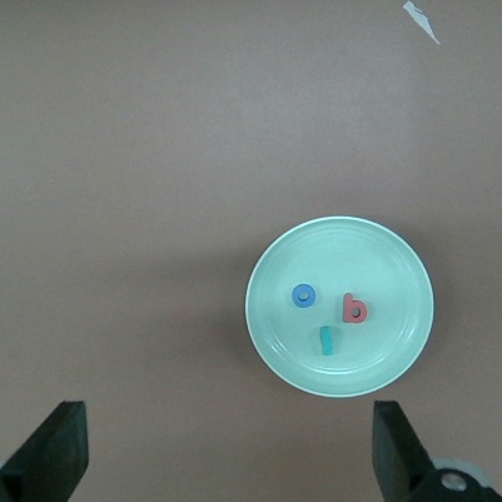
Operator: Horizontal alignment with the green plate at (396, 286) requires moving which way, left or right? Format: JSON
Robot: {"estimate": "right"}
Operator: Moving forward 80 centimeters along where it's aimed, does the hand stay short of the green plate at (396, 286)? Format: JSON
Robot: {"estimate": false}
